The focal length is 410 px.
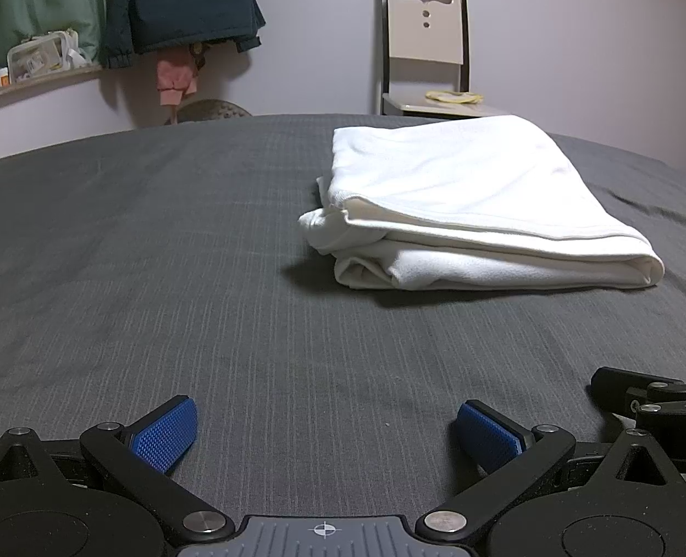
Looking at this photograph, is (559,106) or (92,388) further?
(559,106)

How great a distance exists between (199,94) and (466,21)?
1213mm

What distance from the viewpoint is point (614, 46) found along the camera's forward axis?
1.639 metres

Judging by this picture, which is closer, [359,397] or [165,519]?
[165,519]

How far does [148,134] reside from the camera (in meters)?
0.568

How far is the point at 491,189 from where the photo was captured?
0.240m

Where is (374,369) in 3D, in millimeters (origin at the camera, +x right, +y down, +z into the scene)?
(13, 37, 164)

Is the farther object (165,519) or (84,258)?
(84,258)

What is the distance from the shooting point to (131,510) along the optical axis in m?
0.058

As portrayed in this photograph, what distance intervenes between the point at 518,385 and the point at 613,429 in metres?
0.046

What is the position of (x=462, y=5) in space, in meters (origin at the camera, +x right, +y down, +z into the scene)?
(0.541, -1.224, 1.507)

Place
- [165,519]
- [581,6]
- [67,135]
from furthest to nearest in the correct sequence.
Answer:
[581,6]
[67,135]
[165,519]

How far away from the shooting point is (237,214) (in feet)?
0.978

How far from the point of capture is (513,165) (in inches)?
10.46

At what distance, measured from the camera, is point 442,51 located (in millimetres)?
1575

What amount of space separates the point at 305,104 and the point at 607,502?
1.835 metres

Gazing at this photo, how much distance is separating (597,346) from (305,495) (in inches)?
6.06

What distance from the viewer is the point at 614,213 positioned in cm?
33.3

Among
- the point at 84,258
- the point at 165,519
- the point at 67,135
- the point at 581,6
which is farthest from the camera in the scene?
the point at 581,6

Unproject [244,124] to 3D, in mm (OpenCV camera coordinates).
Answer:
(-143, -232, 578)

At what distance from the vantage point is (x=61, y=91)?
965 mm

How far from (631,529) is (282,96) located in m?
1.845

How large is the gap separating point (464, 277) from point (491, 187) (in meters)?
0.076
